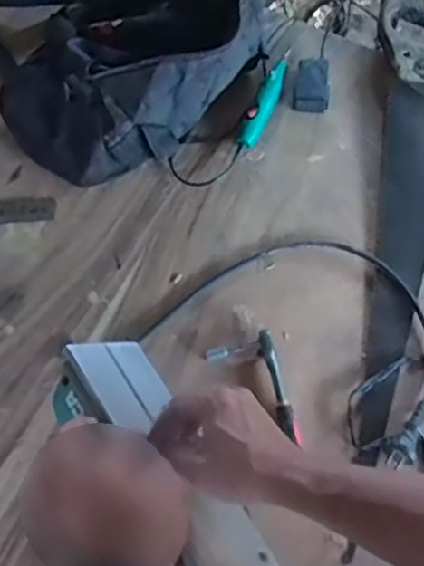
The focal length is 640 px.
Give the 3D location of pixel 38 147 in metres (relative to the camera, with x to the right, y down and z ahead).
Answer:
(-0.210, -0.164, 0.788)

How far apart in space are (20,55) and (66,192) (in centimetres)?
22.3

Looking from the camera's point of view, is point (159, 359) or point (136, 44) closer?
point (159, 359)

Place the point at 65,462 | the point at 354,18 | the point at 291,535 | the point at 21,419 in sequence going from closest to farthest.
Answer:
the point at 65,462, the point at 291,535, the point at 21,419, the point at 354,18

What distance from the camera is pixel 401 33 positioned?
0.832 meters

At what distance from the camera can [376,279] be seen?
2.394 feet

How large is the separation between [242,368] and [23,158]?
0.382 m

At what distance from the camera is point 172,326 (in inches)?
28.78

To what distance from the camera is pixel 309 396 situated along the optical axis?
0.688m

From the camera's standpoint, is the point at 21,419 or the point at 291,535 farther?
the point at 21,419

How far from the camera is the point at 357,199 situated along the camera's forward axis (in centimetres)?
77.3

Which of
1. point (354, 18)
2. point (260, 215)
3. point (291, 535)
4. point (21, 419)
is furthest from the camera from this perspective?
point (354, 18)

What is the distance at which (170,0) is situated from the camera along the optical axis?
0.818 m

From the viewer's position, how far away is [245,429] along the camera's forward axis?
49.2cm

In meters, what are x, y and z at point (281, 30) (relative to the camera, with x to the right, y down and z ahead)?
(0.095, -0.343, 0.871)

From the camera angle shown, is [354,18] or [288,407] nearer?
[288,407]

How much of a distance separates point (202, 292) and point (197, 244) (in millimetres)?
62

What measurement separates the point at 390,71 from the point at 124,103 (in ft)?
1.142

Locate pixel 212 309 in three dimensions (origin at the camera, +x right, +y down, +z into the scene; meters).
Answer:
(0.001, 0.031, 0.738)

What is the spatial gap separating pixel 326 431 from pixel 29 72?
1.858 feet

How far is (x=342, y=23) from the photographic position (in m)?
1.845

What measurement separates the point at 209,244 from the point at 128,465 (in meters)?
0.320

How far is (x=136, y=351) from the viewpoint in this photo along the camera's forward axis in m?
0.647
